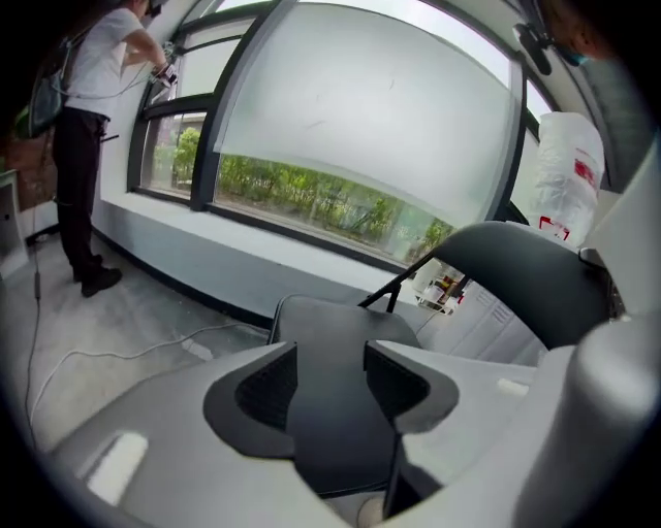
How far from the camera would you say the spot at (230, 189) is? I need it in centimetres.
Around 76.1 centimetres.

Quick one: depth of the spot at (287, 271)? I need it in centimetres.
Around 56.9 centimetres.

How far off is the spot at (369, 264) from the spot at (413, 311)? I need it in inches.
Around 13.6 inches.

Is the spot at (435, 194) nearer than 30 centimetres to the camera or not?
No.

